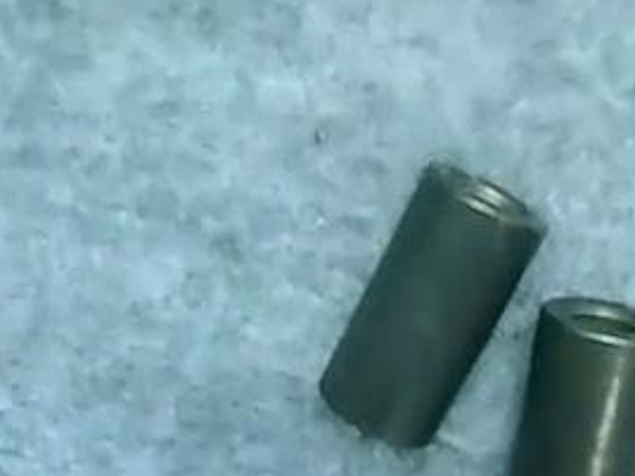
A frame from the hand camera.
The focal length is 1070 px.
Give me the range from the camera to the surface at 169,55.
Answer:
About 14.9 centimeters.
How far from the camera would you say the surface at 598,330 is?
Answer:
About 13.2 centimeters.
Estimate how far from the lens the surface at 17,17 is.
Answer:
About 15.3 centimeters.
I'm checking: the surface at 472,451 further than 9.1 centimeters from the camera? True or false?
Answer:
True.
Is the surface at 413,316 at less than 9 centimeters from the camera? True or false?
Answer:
False.
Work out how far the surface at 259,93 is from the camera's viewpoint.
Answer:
About 14.8 centimeters.
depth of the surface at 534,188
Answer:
About 14.2 centimeters.
